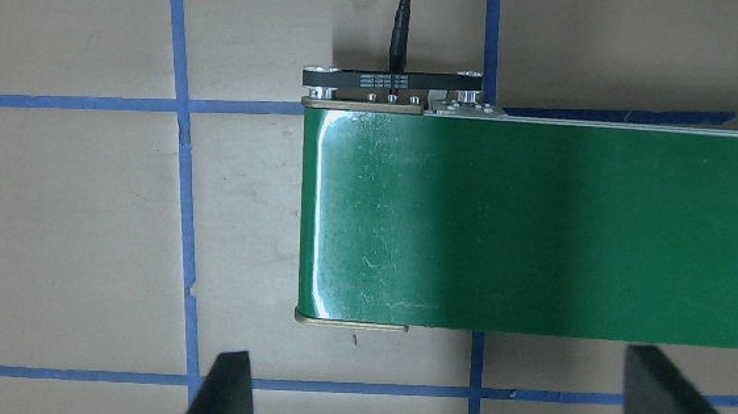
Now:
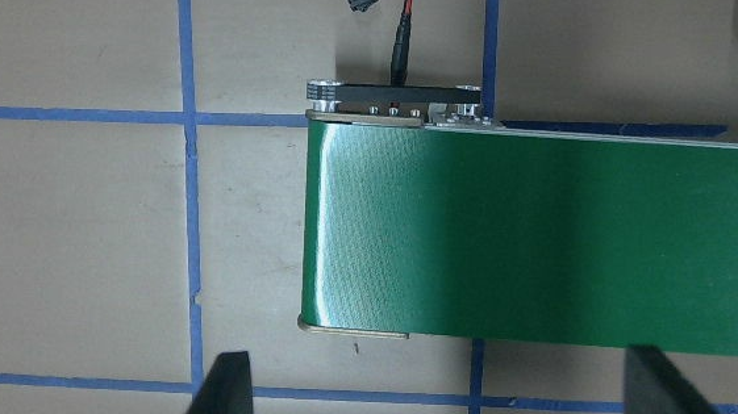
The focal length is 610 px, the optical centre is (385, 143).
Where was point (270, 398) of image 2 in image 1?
[267, 390]
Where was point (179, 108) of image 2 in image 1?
[172, 95]
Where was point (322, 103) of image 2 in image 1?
[319, 89]
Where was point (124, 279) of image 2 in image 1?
[117, 270]
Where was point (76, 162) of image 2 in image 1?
[67, 150]
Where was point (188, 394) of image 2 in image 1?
[184, 387]
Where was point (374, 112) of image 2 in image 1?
[372, 99]
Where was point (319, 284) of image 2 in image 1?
[315, 275]
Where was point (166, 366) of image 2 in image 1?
[161, 357]
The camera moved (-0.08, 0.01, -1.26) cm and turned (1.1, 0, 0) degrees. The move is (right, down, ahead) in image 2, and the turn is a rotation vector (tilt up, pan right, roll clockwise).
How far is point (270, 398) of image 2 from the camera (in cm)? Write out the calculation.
In image 1: (267, 390)
Lens distortion: small
With the camera's turn undone = (267, 390) rotated by (-1.1, 0, 0) degrees = (266, 404)
Shift in y = 404 - 398 = 6 px, too small to triangulate
Depth by eye ≈ 53.1 cm
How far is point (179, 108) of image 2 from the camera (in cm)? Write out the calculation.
In image 1: (172, 95)
Lens distortion: small
With the camera's turn undone = (172, 95) rotated by (-1.1, 0, 0) degrees = (172, 107)
Shift in x = 172 - 179 = -7 px, too small to triangulate
Depth by eye ≈ 49.0 cm
